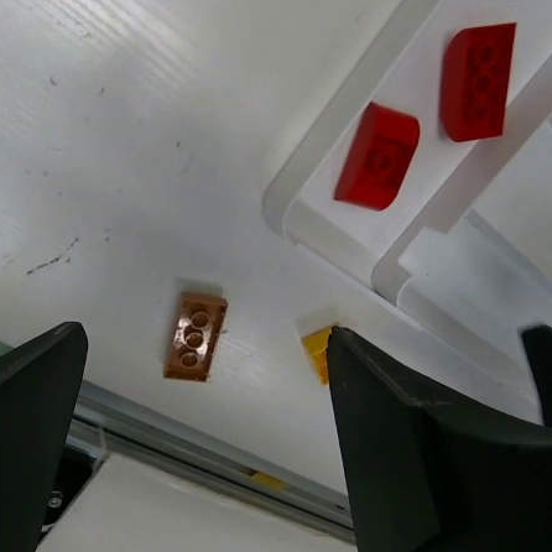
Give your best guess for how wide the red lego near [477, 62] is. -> ~38 mm
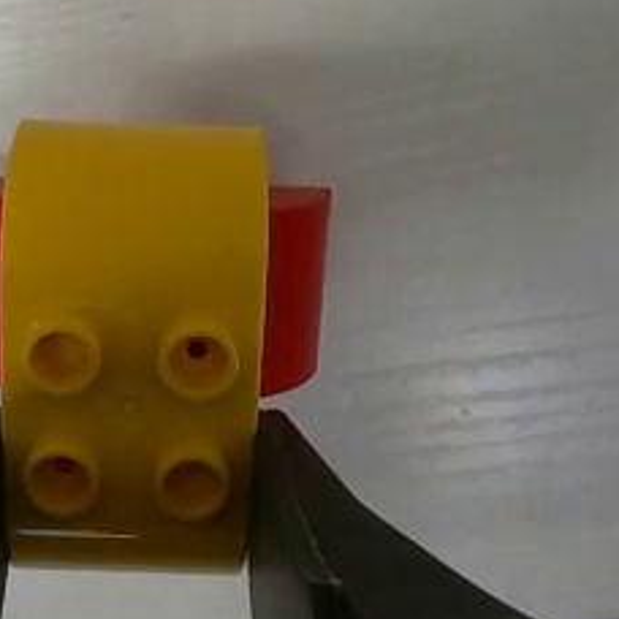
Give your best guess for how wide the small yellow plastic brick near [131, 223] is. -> ~31 mm
